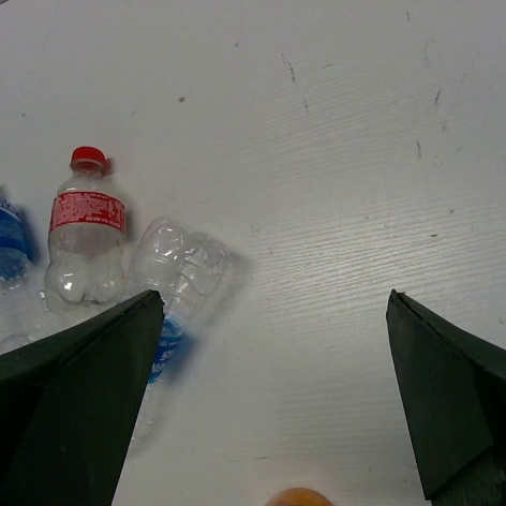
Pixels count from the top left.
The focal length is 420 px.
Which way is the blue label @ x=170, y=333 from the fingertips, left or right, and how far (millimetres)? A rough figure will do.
left: 88 mm
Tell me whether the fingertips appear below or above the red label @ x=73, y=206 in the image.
below
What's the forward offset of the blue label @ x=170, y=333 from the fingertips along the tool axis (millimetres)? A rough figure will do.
approx. 76 mm
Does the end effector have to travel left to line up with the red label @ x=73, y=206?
yes
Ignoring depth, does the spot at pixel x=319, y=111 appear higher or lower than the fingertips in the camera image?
higher
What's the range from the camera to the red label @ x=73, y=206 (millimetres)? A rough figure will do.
approx. 351 mm
